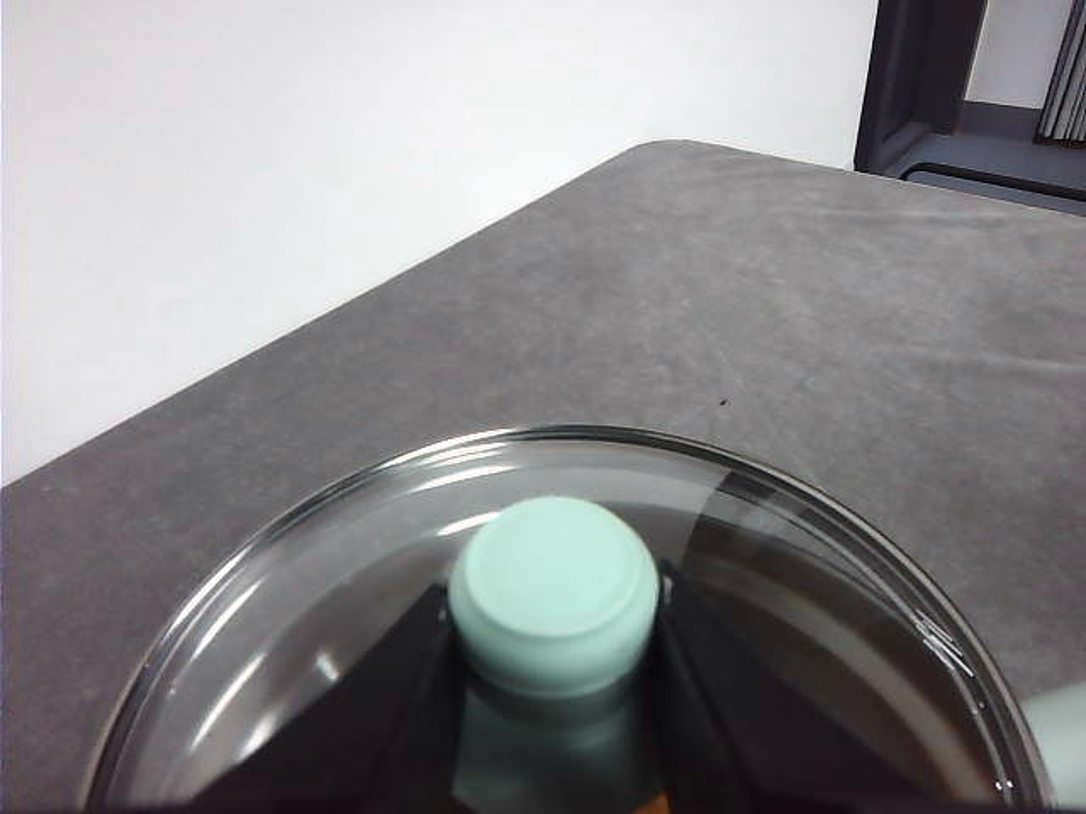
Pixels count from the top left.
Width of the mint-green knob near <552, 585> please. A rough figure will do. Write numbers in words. Three centimetres
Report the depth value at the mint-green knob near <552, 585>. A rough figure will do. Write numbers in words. Eleven centimetres
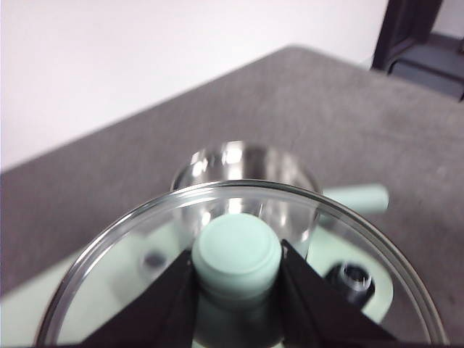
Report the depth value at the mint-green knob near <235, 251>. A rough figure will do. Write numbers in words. Eleven centimetres
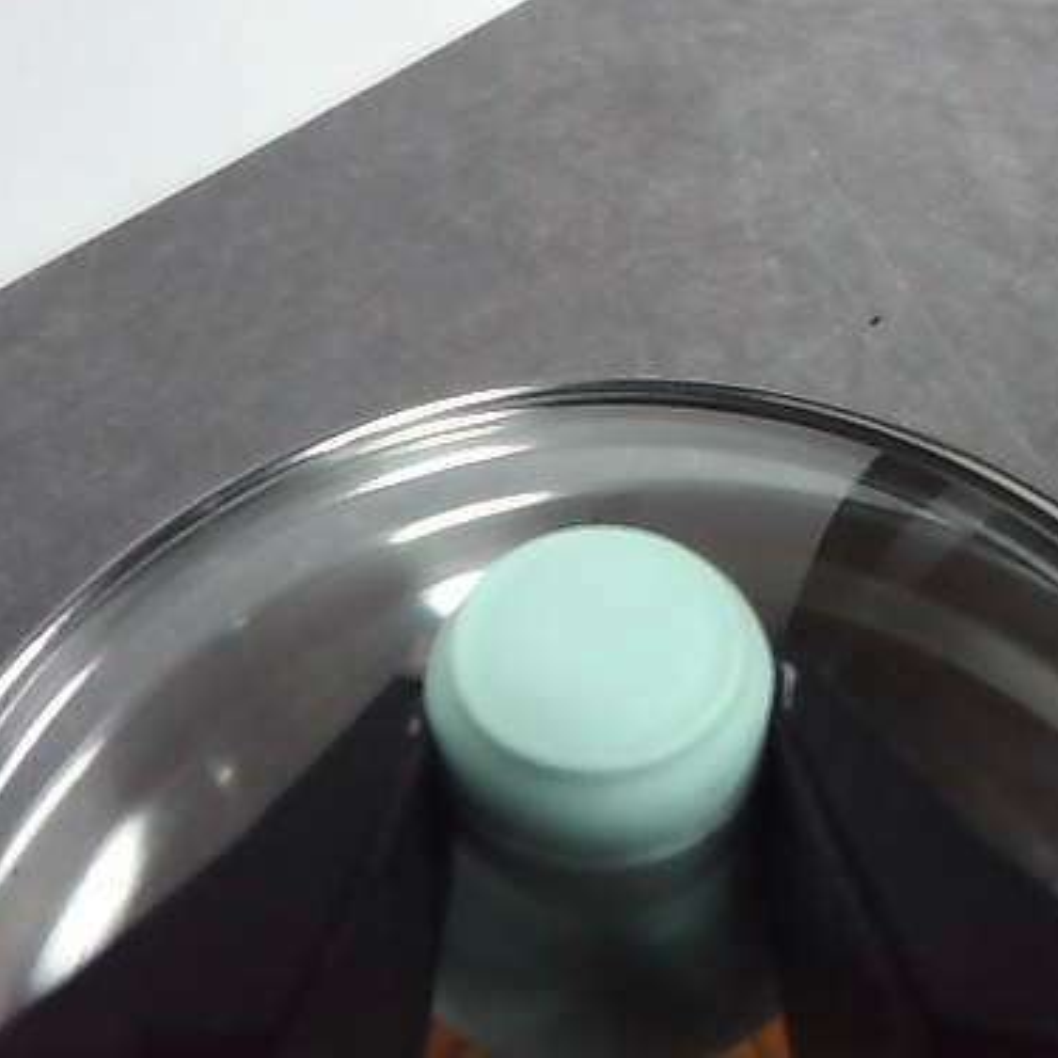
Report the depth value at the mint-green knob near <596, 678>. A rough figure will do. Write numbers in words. Ten centimetres
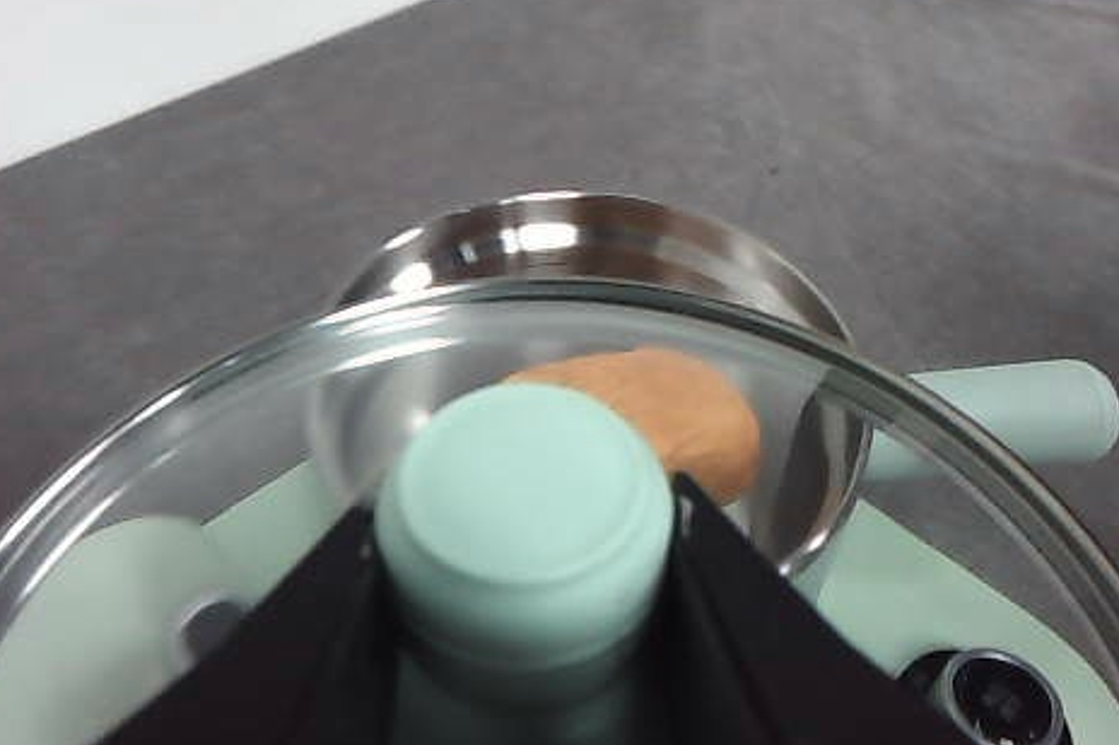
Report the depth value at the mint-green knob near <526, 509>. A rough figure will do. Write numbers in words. Eleven centimetres
